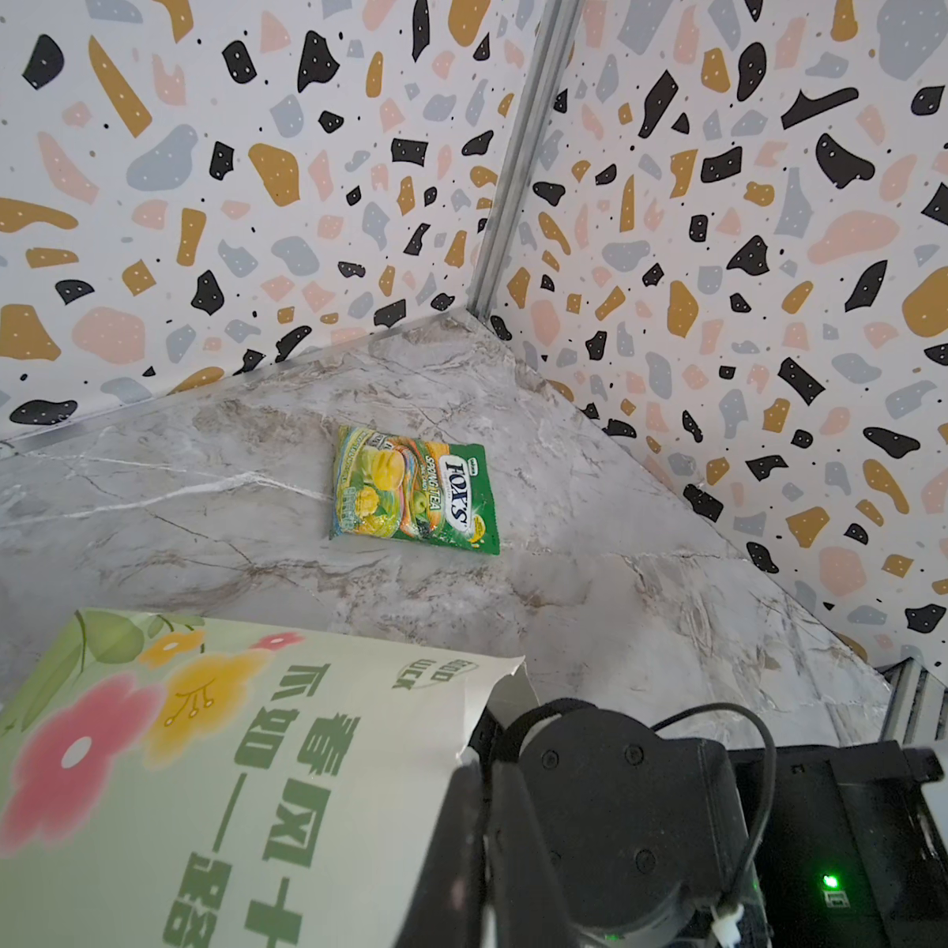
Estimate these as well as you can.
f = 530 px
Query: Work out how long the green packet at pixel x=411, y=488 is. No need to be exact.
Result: About 0.16 m.
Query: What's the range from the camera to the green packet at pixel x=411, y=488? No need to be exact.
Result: About 0.51 m.
